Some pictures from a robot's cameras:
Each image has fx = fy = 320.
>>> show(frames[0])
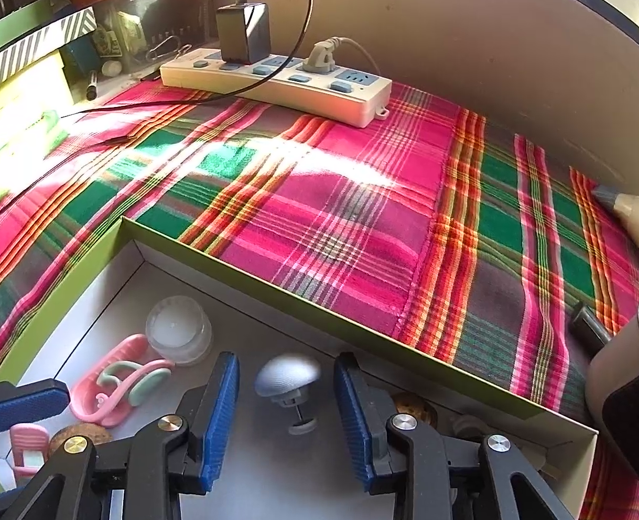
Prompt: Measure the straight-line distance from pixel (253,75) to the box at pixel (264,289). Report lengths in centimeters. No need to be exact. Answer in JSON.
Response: {"answer_cm": 24}

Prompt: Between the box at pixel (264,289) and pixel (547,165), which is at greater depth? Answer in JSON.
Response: {"answer": "pixel (547,165)"}

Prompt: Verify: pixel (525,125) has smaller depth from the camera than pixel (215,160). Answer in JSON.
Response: {"answer": false}

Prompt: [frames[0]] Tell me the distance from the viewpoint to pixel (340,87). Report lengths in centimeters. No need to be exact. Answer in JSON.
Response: {"answer_cm": 24}

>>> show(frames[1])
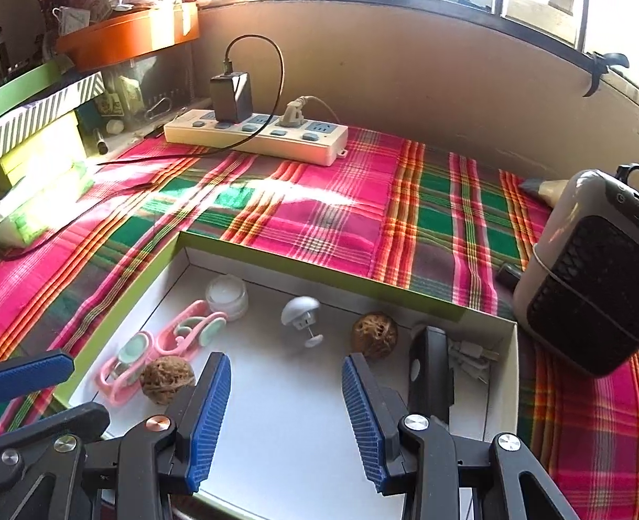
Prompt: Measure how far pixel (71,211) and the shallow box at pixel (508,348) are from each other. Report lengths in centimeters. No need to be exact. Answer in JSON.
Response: {"answer_cm": 44}

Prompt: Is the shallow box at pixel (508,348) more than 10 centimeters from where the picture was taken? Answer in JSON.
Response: {"answer": true}

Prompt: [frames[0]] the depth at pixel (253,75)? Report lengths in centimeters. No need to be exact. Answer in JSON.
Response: {"answer_cm": 27}

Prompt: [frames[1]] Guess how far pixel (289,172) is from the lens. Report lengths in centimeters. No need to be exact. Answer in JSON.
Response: {"answer_cm": 35}

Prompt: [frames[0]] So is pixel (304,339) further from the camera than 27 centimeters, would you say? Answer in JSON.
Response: {"answer": false}

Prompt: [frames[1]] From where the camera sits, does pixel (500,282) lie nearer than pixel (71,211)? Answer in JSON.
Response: {"answer": true}

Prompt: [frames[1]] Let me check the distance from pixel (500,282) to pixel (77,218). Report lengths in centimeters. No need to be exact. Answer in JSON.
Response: {"answer_cm": 43}

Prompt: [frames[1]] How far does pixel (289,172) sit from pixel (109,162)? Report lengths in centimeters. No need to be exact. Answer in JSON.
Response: {"answer_cm": 27}

